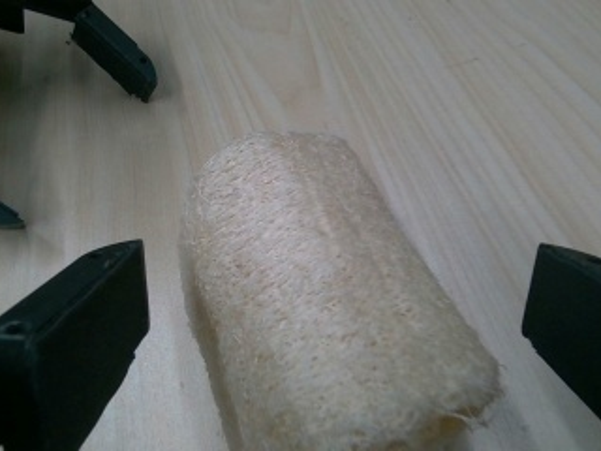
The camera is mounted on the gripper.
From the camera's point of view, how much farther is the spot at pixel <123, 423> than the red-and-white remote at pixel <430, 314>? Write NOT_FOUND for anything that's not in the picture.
NOT_FOUND
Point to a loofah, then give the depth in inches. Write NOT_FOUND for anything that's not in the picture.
<325, 301>, 3.3 inches
